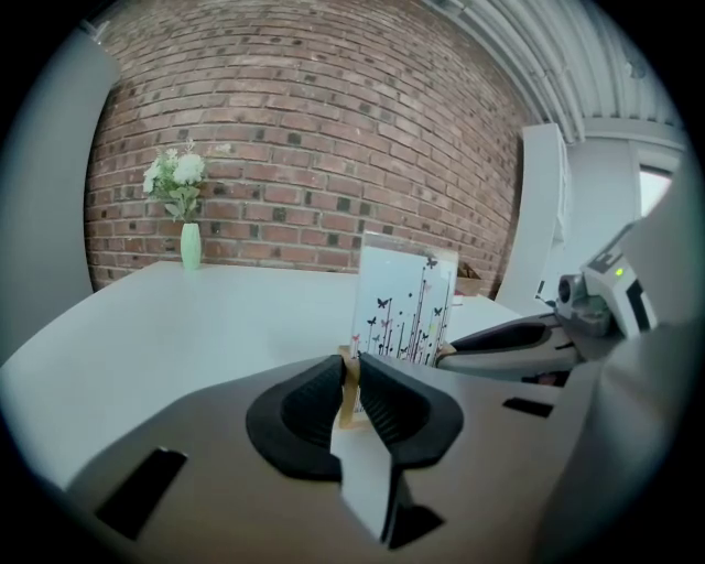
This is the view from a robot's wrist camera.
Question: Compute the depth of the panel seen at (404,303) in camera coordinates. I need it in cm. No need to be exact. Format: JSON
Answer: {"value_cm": 12}

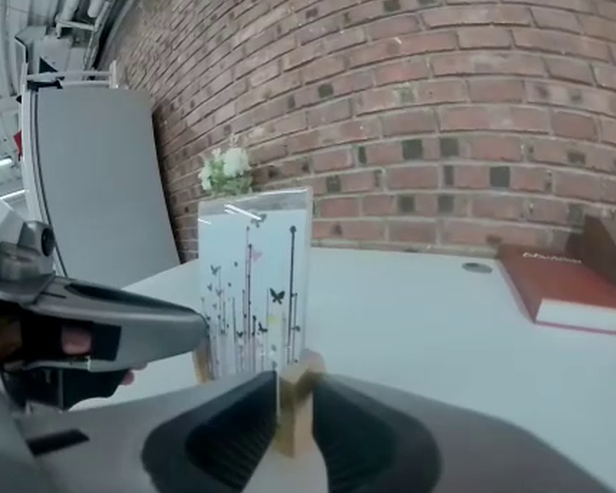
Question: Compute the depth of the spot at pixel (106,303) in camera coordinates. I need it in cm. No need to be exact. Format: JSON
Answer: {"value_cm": 9}

